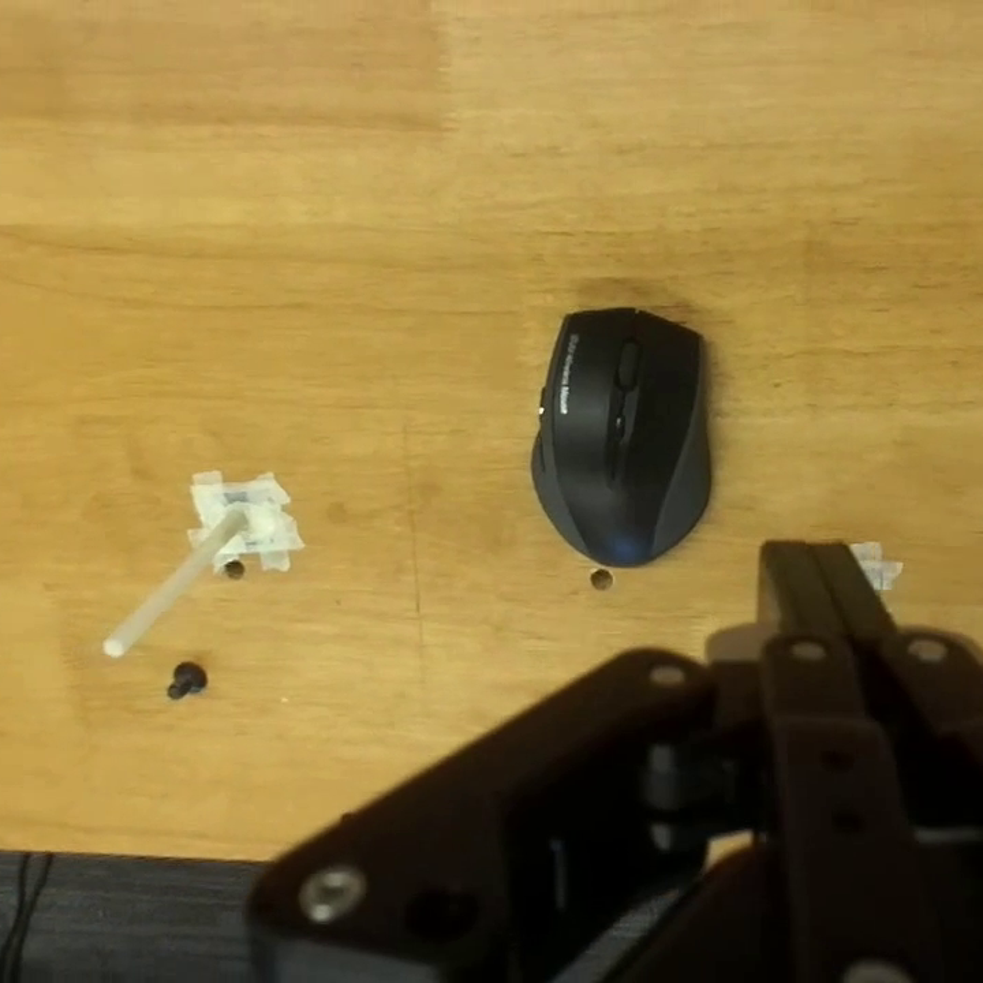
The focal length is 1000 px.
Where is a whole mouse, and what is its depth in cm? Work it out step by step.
Location: (620, 437)
Edge pixels: (621, 307), (621, 567)
Span in the image = 567 - 307 = 260 px
Real span ≈ 10.2 cm
Distance = focal length · real span / span in the image = 1000 · 10.2 / 260 = 39.2 cm
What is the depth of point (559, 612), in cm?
43.3
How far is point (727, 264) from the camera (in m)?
0.38
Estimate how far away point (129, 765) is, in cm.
47.6
